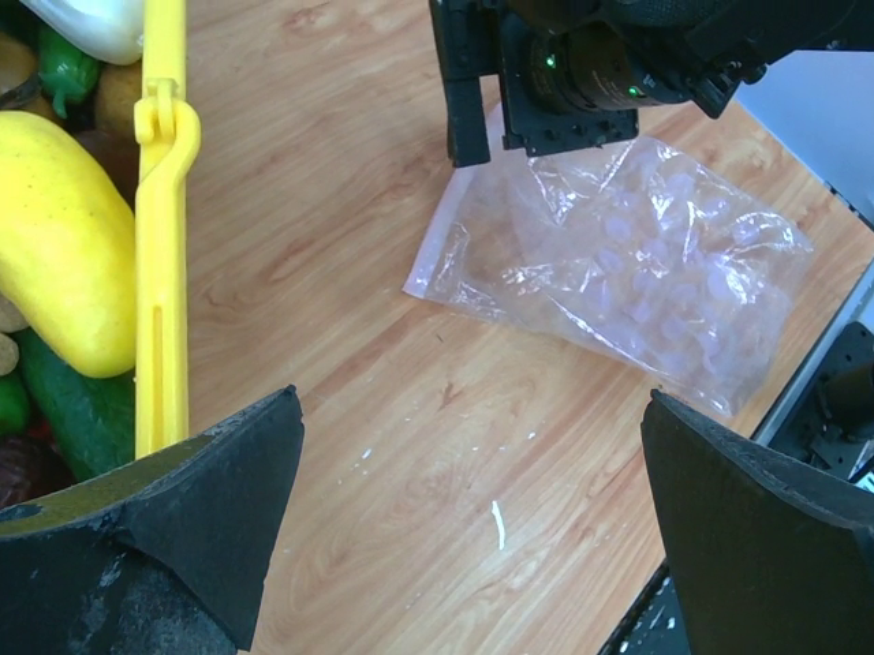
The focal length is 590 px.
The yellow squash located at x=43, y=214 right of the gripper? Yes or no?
No
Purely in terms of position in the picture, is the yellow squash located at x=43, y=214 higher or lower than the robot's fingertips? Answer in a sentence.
The yellow squash located at x=43, y=214 is higher in the picture.
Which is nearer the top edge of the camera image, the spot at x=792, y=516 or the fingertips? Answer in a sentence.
The fingertips are nearer the top of the camera image than the spot at x=792, y=516.
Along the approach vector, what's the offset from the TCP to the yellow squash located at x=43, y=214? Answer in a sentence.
The fingertips would draw even with the yellow squash located at x=43, y=214 after a forward move of 9.9 centimetres.
